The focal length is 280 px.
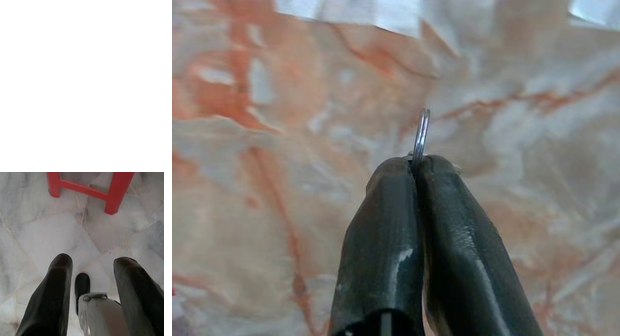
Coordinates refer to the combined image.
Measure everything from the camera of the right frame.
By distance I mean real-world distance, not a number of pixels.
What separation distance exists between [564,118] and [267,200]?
0.28m

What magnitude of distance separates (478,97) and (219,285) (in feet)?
1.05

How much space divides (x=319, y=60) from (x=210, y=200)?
0.525 ft

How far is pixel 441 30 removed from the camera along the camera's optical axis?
0.657ft

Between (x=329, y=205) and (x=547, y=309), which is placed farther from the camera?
(x=547, y=309)

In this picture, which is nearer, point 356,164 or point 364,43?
point 364,43

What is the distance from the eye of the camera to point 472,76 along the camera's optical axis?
0.22 metres

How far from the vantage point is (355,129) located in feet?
0.76

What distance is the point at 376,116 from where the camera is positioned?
0.754 feet

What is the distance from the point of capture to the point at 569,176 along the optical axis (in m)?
0.28

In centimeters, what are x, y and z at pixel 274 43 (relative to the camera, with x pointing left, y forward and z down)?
(8.4, 19.5, -8.5)

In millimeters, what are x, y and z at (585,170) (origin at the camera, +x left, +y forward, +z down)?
(-188, 278, 4)

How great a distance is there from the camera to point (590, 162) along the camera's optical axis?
273 millimetres

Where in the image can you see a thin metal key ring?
(421,132)

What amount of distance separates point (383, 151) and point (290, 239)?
0.13m

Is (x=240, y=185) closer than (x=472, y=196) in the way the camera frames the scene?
No

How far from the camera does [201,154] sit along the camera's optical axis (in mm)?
230

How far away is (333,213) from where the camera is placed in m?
0.27
